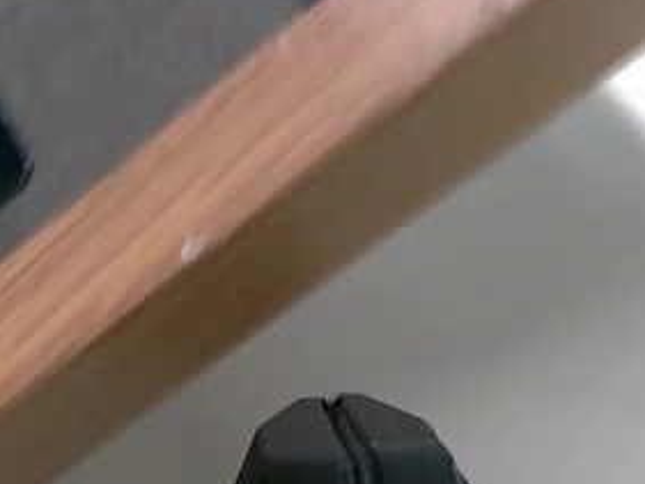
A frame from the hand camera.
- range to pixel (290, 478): 7.5 centimetres.
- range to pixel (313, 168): 8.2 centimetres.
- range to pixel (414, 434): 8.2 centimetres.
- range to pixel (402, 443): 8.0 centimetres.
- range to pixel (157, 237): 8.4 centimetres.
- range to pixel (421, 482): 7.5 centimetres.
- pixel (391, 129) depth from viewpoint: 8.5 centimetres.
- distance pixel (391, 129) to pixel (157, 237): 2.4 centimetres.
